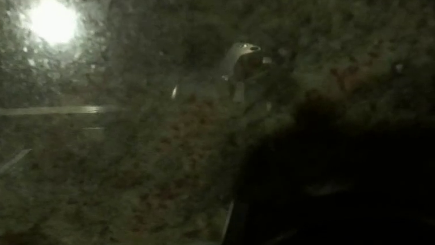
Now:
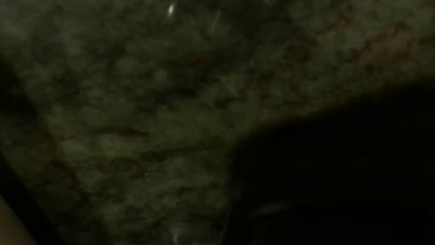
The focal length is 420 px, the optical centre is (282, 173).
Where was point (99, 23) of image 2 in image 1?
out of view
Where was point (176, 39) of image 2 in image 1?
out of view
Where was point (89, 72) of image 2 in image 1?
out of view
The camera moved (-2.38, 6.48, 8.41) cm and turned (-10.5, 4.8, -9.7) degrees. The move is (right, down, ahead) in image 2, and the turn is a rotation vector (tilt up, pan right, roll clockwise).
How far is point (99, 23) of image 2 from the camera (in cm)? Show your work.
Same point in image 1: out of view, so can't triangulate
Depth ≈ 14.4 cm
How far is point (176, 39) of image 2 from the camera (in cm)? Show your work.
Same point in image 1: out of view, so can't triangulate
Depth ≈ 14.6 cm
